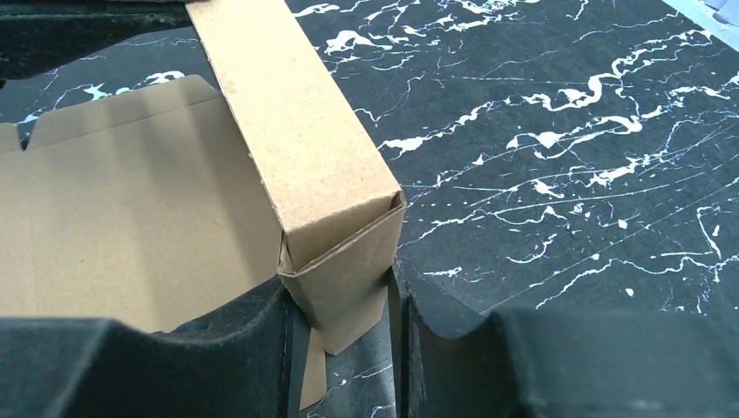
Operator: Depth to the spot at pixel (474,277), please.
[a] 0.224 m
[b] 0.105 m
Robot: [a] 0.224 m
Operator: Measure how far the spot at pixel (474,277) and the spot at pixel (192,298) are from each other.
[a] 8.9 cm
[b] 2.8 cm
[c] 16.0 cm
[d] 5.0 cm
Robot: [c] 16.0 cm
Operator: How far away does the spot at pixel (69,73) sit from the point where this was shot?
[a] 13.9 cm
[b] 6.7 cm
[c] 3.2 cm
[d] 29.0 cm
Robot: [d] 29.0 cm
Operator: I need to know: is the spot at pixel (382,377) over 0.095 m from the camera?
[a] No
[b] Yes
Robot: [b] Yes
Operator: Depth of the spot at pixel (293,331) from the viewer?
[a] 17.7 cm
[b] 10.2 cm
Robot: [b] 10.2 cm
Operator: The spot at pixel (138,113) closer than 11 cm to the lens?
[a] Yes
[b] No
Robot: [b] No
